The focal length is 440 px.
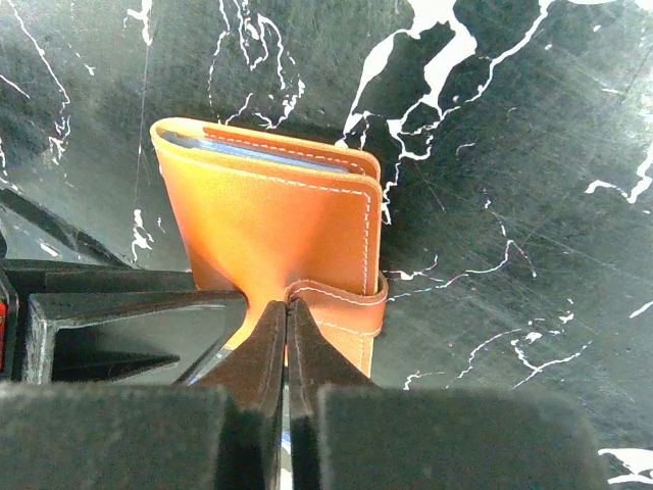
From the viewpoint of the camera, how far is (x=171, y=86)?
0.445 feet

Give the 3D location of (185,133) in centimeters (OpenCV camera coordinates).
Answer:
(-4.2, -3.3, 13.0)

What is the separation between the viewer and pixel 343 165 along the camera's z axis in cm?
12.2

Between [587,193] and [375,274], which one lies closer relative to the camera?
[587,193]

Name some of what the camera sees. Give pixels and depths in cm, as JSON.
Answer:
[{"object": "holder", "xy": [267, 218], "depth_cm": 13.6}]

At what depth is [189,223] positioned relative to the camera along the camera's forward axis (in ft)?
0.487

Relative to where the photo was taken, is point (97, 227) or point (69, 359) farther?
point (97, 227)

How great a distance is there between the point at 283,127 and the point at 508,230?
0.070m

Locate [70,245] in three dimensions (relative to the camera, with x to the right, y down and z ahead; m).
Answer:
(-0.149, 0.000, 0.247)

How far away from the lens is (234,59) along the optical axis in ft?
0.399

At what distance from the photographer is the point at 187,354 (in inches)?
6.09

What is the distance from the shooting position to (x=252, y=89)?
0.126 metres

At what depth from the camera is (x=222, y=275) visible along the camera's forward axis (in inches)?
6.43

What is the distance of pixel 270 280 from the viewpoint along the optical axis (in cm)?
15.7

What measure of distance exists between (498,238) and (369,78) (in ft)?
0.186

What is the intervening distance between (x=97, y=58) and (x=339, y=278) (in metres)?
0.107

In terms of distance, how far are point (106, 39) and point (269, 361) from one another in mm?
114

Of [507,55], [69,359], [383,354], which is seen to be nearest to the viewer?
[507,55]
